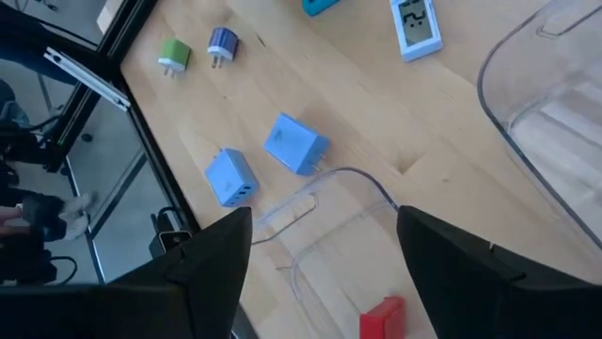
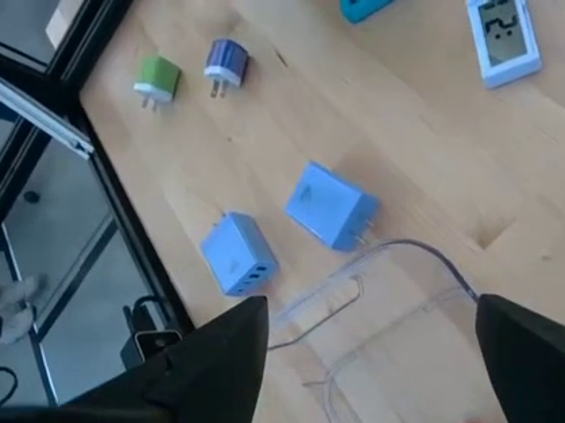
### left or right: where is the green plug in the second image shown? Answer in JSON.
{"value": "left"}

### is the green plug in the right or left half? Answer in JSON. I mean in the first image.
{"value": "left"}

